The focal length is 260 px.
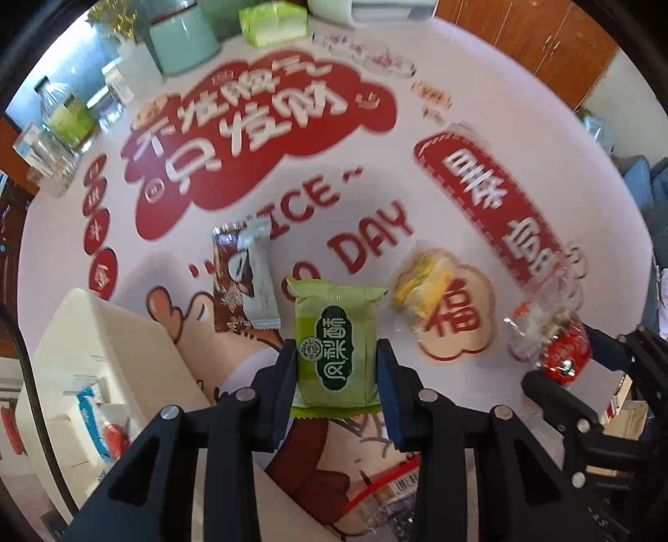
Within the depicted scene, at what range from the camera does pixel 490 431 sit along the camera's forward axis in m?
0.057

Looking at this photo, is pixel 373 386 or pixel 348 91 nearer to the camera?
pixel 373 386

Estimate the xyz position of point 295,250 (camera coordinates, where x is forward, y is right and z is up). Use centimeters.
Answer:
(18.7, -2.7, 2.4)

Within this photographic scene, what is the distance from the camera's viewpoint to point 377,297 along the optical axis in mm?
120

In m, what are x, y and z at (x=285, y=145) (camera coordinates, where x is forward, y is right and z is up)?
(0.214, -0.044, 0.129)

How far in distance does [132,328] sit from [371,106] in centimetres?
29.4

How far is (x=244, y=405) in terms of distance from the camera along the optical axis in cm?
7.0

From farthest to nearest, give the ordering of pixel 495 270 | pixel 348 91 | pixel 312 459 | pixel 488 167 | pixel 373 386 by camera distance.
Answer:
pixel 348 91 > pixel 488 167 > pixel 495 270 > pixel 312 459 > pixel 373 386

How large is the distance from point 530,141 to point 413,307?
0.301 m

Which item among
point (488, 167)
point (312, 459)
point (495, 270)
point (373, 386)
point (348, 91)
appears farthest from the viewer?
point (348, 91)

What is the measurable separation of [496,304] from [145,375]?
0.245 metres

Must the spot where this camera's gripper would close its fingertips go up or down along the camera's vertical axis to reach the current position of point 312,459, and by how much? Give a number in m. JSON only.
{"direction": "down", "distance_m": 0.090}

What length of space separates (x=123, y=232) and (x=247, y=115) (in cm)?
18.2

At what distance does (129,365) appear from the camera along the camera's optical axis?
0.096 m

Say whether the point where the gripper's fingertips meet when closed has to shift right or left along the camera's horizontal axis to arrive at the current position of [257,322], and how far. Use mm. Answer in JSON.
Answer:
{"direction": "left", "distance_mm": 50}

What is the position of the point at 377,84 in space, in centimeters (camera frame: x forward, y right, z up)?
(24.2, 5.5, 24.4)

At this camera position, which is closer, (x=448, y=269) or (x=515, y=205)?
(x=448, y=269)

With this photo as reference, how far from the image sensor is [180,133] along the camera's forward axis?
0.227m

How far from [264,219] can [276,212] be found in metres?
0.022

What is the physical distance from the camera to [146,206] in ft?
0.662

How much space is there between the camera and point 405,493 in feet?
0.459

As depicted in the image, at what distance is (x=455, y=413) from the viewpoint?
0.213 ft

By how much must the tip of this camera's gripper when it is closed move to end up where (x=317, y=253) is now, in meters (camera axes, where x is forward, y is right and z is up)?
(0.056, -0.011, 0.056)

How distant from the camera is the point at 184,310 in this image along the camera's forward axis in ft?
0.578

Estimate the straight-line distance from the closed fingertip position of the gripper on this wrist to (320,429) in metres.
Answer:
0.071

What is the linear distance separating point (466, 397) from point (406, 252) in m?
0.120

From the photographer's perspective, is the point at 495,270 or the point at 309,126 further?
the point at 309,126
